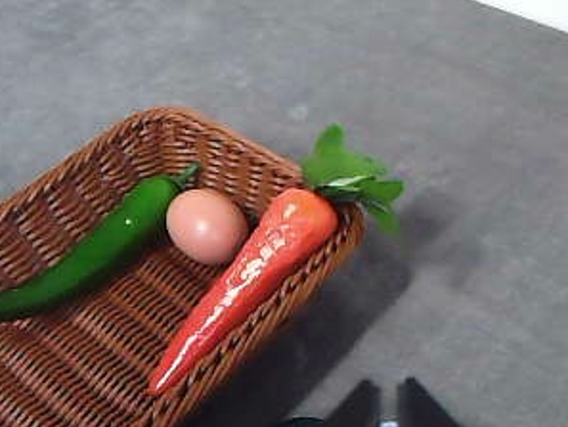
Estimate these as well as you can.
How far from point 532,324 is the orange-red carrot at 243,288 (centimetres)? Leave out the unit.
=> 17.1
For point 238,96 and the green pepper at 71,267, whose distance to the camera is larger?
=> point 238,96
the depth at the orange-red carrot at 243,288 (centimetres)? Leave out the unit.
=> 46.5
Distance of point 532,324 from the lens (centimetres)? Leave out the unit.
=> 49.5
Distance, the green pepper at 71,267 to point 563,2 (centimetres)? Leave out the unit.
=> 43.4
